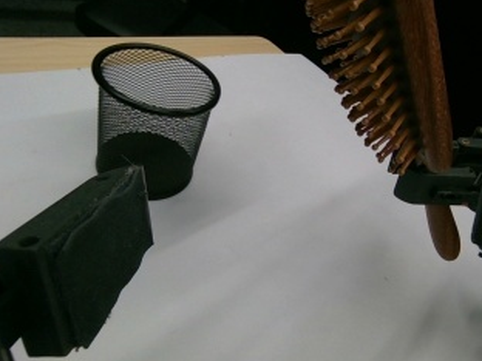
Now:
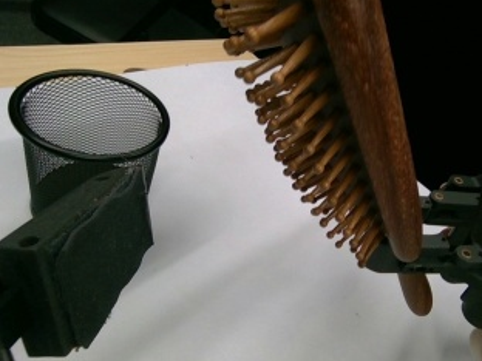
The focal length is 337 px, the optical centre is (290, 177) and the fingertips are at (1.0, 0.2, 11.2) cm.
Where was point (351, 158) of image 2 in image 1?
[399, 85]
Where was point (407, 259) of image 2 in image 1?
[439, 170]
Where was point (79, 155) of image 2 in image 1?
[149, 107]
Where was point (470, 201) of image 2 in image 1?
out of view
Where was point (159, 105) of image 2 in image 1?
[211, 76]
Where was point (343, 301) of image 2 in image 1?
[373, 263]
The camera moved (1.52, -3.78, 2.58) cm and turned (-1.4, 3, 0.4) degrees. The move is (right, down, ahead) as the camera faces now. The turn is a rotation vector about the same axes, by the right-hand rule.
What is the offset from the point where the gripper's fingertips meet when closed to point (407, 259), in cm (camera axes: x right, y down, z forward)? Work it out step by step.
Same point in image 1: (439, 170)
Lens distortion: small
Without the rotation = (439, 170) rotated by (1.4, -3, -0.4) degrees = (418, 161)
Disparity in y = 161 - 259 = -98 px
Pixels from centre = 161 - 177 = -16 px
Depth = (focal length * move down - pixels from centre * move ahead) / disparity = (337 * (-3.78) - (-16) * 2.58) / (-98) = (-1273.86 - (-41.28)) / (-98) = -1232.58 / (-98) = 12.6 cm
Right of the camera = (x - centre x) * depth / focal length = (407 - 290) * 12.6 / 337 = 4.4 cm
Down from the camera = (y - centre y) * depth / focal length = (259 - 177) * 12.6 / 337 = 3.1 cm
From the fingertips = (right, down, depth) - fingertips = (4.4, 3.1, 12.6) - (1.0, 0.2, 11.2) = (3.4, 2.9, 1.4) cm
Between the fingers? no
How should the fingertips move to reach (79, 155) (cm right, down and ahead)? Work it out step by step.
Same point in image 1: (149, 107)
Lens distortion: small
Without the rotation = (149, 107) rotated by (1.4, -3, -0.4) degrees = (126, 98)
Disparity in y = 98 - 155 = -57 px
Pixels from centre = 98 - 177 = -79 px
Depth = (focal length * move down - pixels from centre * move ahead) / disparity = (337 * (-3.78) - (-79) * 2.58) / (-57) = (-1273.86 - (-203.82)) / (-57) = -1070.04 / (-57) = 18.8 cm
Right of the camera = (x - centre x) * depth / focal length = (79 - 290) * 18.8 / 337 = -11.8 cm
Down from the camera = (y - centre y) * depth / focal length = (155 - 177) * 18.8 / 337 = -1.2 cm
From the fingertips = (right, down, depth) - fingertips = (-11.8, -1.2, 18.8) - (1.0, 0.2, 11.2) = (-12.8, -1.4, 7.6) cm
Between the fingers? no
